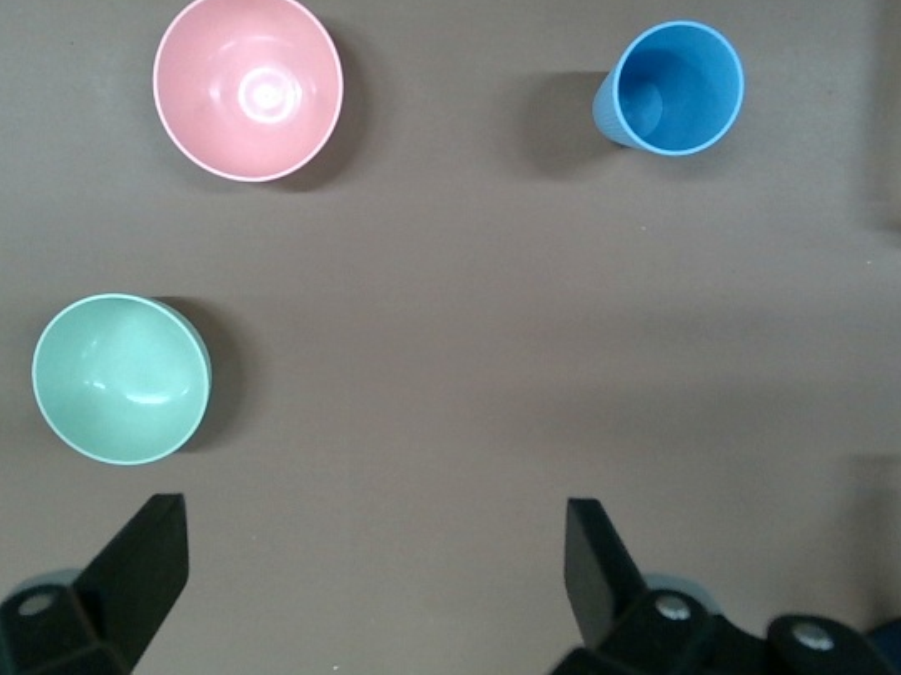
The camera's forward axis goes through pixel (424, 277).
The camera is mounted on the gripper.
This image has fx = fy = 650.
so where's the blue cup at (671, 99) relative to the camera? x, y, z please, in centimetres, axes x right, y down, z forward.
(18.8, -13.6, 48.8)

